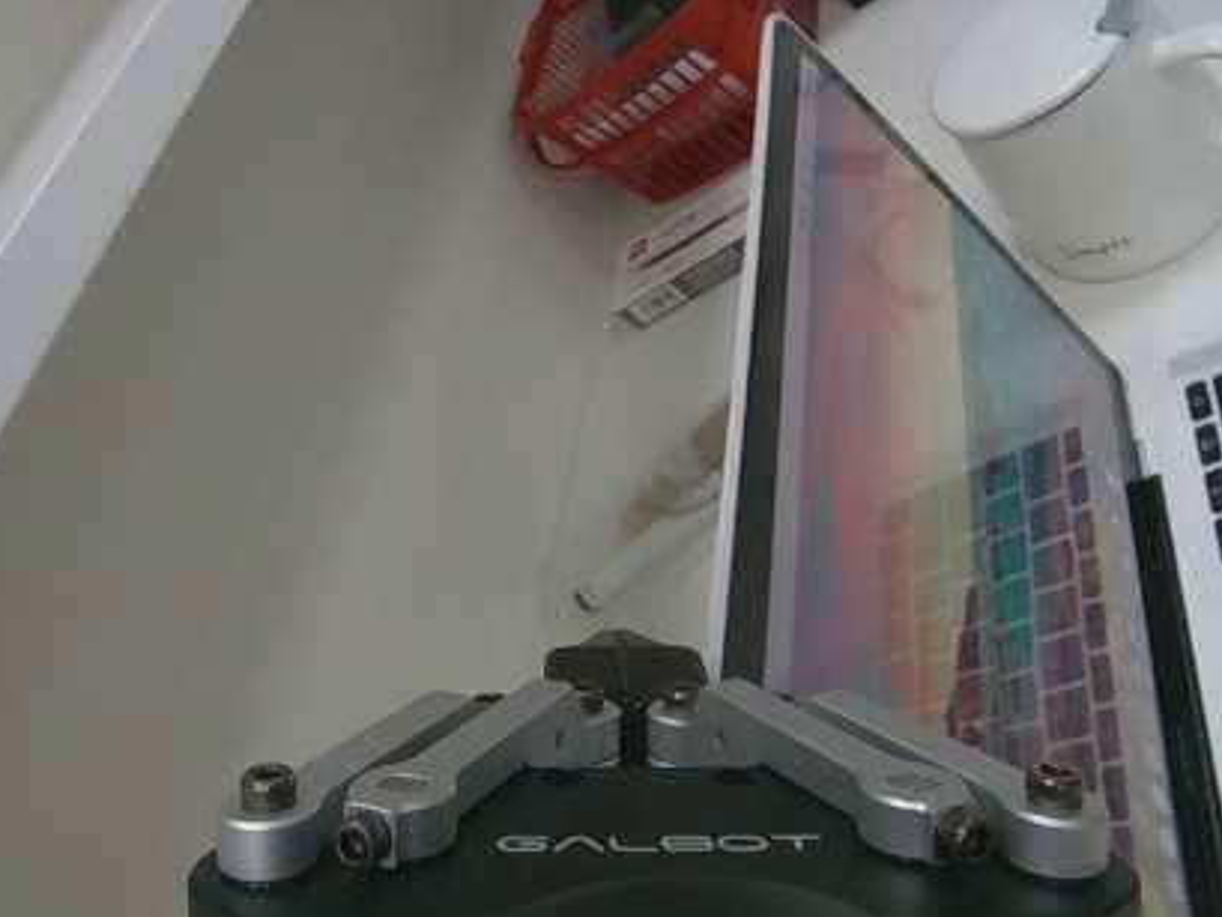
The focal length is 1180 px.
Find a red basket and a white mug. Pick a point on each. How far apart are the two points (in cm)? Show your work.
Red basket: pixel (658, 117), depth ≈ 71.5 cm
White mug: pixel (1109, 141), depth ≈ 42.7 cm
Difference across the image ≈ 16.0 cm
Depth difference = 71.5 − 42.7 = 28.8 cm
Total distance = √(difference across the image² + depth difference²) = √(16.0² + 28.8²) = 32.9 cm
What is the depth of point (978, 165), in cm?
46.1
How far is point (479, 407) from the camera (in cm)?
66.4
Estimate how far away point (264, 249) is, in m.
0.596
